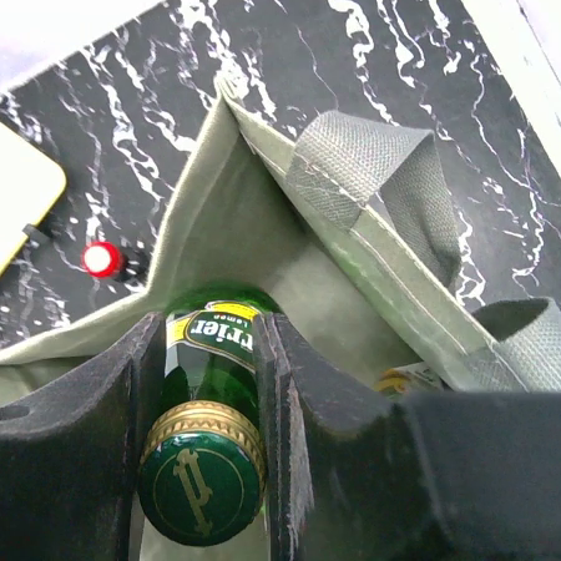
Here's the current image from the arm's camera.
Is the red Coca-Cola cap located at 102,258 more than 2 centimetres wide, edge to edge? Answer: Yep.
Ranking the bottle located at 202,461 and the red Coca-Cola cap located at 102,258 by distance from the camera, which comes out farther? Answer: The red Coca-Cola cap.
